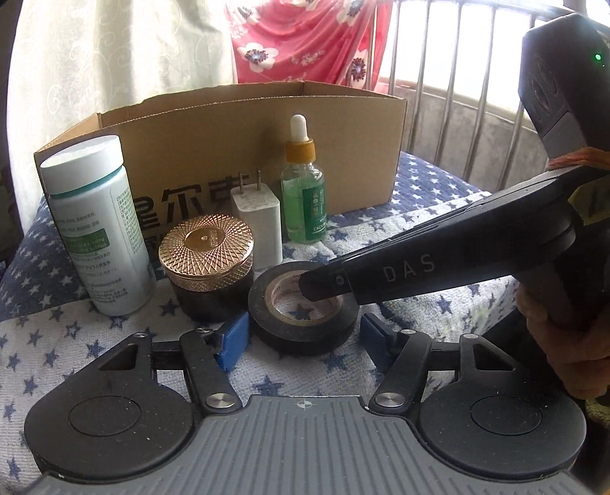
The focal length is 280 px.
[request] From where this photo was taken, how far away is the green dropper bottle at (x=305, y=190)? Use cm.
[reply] 19.5 cm.
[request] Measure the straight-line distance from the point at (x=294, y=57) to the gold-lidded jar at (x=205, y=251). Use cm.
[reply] 140.6 cm.
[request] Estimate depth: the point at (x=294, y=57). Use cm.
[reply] 117.8 cm.
